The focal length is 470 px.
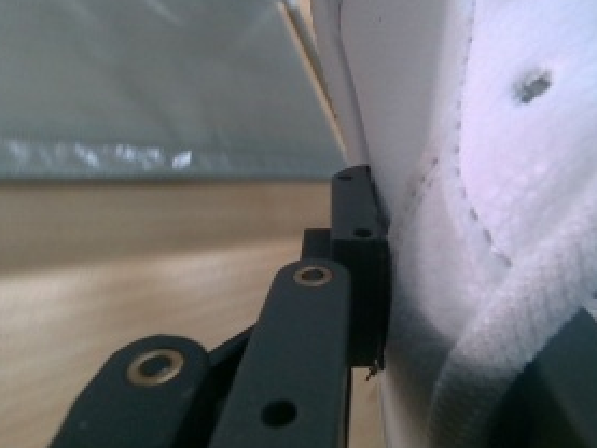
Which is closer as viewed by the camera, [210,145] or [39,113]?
[39,113]

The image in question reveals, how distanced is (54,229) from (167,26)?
8.82 inches

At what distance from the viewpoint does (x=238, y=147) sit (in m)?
0.415

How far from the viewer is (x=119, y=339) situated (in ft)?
0.921

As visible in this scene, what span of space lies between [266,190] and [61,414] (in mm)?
226

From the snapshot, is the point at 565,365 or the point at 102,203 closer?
the point at 565,365

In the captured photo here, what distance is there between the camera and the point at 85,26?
0.362 metres

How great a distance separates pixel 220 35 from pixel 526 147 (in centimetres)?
45.9

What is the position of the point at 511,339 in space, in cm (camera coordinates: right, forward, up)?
(2.8, 5.8, -1.5)

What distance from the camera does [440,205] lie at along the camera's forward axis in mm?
70

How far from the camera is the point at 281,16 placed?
0.565m

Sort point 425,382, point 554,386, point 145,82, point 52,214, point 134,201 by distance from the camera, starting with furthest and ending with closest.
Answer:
point 145,82
point 134,201
point 52,214
point 425,382
point 554,386

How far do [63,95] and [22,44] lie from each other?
0.040 metres

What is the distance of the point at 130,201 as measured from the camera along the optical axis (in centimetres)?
32.4

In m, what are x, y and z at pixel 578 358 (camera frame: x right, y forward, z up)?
(0.036, 0.056, -0.017)

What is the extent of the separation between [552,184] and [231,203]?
1.109ft

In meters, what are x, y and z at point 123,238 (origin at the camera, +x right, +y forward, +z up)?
(-0.108, 0.310, -0.009)

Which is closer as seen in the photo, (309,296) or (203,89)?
(309,296)

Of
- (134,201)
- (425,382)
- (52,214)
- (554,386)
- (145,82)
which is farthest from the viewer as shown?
(145,82)

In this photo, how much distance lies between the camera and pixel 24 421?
0.778 feet

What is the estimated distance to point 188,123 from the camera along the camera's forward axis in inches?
15.31

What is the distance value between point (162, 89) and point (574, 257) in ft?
1.247

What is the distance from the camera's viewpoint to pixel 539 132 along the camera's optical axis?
57mm
